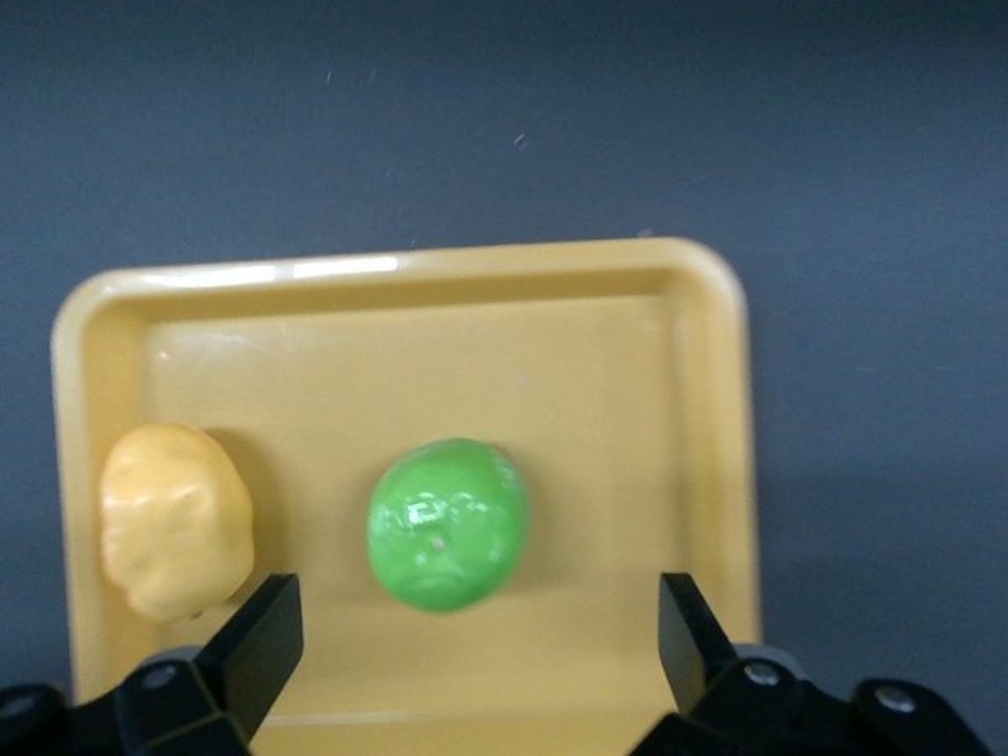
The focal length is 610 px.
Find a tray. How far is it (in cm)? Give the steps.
Pixel: (589, 358)
Edges: (64, 525), (750, 491)
Apparent span = sqrt((750 - 64)^2 + (525 - 491)^2) = 687 px
Physical span ≈ 32.7 cm
Distance from the camera = focal length * physical span / apparent span = 610 * 32.7 / 687 = 29.0 cm
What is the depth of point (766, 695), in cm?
9.9
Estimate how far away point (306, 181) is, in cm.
32.0
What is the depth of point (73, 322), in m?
0.29
